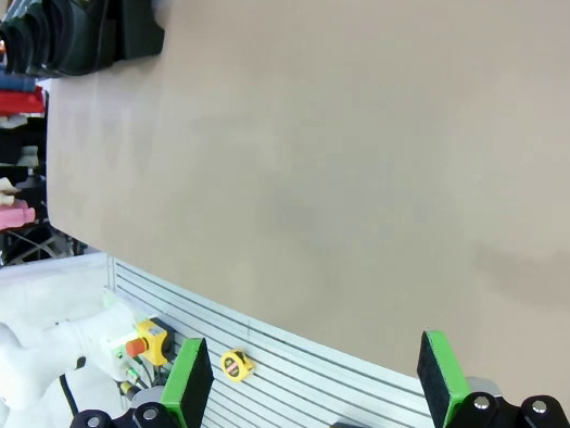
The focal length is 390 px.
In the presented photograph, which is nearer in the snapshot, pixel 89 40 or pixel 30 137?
pixel 89 40

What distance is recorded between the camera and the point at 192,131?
1.679 feet

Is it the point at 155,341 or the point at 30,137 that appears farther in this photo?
the point at 30,137

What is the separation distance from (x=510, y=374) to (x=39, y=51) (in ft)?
2.546

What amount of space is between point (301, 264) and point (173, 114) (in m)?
0.287

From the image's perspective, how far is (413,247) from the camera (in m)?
0.346

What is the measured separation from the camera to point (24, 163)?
151.1cm

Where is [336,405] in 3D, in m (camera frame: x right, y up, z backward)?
(0.079, -0.307, -0.577)

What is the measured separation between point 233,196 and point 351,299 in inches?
7.45

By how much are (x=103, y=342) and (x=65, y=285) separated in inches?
48.43

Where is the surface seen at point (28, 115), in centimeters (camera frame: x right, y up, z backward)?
(-122.9, 47.8, -157.0)

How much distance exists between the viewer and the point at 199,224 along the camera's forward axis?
521 millimetres

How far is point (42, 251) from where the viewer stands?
9.811 ft

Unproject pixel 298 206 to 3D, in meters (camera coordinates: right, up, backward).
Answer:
(0.014, 0.008, -0.420)

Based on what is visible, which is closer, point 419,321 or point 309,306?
point 419,321

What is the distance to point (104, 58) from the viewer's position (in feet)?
1.739

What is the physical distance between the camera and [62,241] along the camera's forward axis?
9.697 ft

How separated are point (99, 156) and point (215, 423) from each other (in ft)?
1.983

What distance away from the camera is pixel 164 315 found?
0.836 m

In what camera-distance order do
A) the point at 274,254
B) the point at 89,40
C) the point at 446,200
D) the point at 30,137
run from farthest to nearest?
the point at 30,137, the point at 89,40, the point at 274,254, the point at 446,200

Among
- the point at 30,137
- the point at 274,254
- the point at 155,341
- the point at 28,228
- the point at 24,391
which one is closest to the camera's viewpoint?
the point at 274,254

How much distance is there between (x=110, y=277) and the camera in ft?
3.218

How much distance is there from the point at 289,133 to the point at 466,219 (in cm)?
20.5
